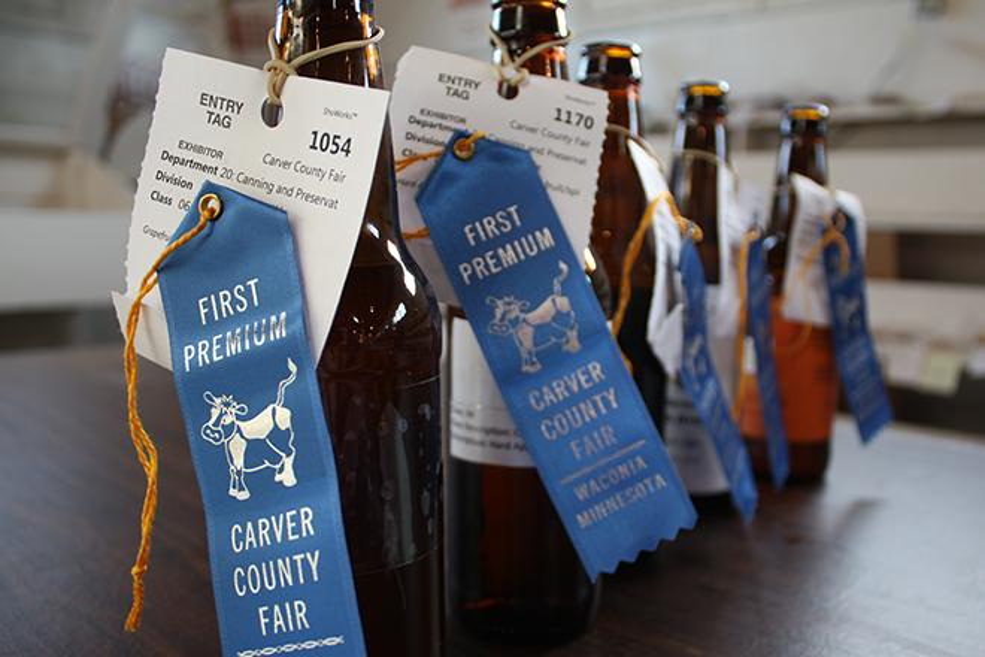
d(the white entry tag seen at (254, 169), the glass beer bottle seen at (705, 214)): 33.2 centimeters
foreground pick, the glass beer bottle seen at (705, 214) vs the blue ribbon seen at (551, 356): the blue ribbon
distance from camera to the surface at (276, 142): 35.1 centimeters
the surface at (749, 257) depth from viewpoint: 57.0 centimeters
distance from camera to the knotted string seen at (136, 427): 35.5 centimeters
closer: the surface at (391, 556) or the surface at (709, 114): the surface at (391, 556)
